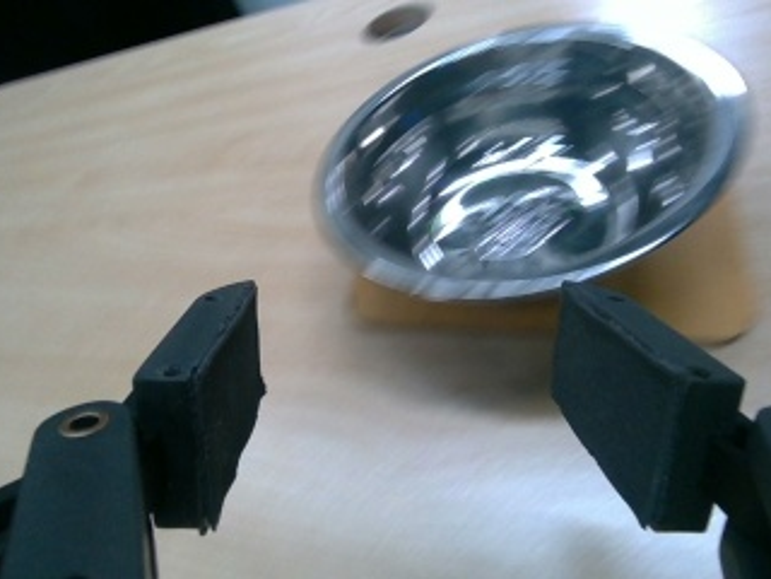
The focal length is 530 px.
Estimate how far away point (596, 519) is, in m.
0.144
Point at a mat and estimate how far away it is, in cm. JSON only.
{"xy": [709, 300], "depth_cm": 16.9}
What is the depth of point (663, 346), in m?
0.075
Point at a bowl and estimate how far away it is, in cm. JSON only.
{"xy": [538, 155], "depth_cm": 21.1}
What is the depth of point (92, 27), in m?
1.269
